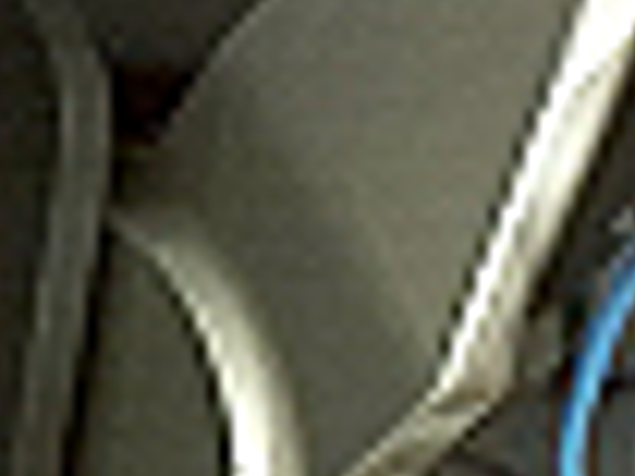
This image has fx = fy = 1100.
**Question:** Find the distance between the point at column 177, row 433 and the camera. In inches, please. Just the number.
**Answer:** 7.1

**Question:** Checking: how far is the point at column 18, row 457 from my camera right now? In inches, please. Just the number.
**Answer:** 7.4

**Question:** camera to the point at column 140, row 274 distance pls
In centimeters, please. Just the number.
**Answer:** 18.8

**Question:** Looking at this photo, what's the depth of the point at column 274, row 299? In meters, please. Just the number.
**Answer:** 0.177

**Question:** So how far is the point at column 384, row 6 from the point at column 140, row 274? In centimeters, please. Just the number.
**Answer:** 5.7

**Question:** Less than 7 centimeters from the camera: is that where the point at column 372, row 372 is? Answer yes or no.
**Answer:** No.

